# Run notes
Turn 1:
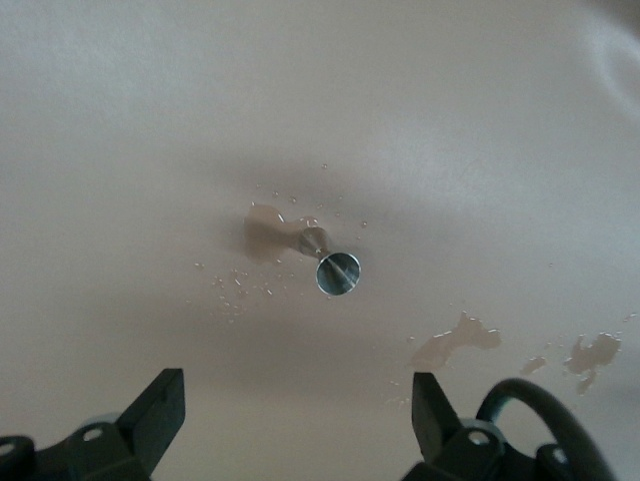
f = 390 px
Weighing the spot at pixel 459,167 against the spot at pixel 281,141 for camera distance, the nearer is the spot at pixel 281,141.
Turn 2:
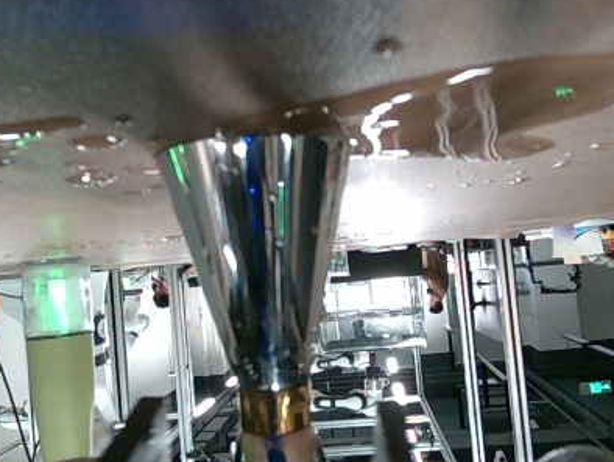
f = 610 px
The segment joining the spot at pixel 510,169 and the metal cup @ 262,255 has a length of 11.5cm.
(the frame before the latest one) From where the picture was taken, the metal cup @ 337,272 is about 40.4cm away.
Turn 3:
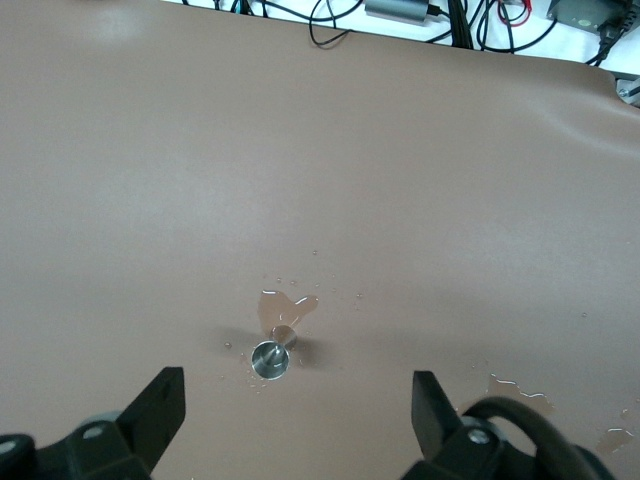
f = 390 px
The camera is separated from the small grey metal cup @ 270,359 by 48.8cm.
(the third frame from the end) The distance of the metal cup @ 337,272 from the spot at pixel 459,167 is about 25.5cm.
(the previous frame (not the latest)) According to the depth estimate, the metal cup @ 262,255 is 11.2cm from the camera.
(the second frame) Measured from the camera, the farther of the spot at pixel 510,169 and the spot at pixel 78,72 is the spot at pixel 510,169.
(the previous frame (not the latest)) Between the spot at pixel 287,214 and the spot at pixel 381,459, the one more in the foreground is the spot at pixel 287,214.
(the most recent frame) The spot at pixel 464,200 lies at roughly 59.4cm from the camera.
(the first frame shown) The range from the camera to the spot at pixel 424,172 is 52.2cm.
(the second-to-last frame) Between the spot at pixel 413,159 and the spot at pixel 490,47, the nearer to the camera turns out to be the spot at pixel 490,47.
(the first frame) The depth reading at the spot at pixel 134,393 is 51.1cm.
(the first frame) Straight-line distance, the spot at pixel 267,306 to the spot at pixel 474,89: 39.5cm.
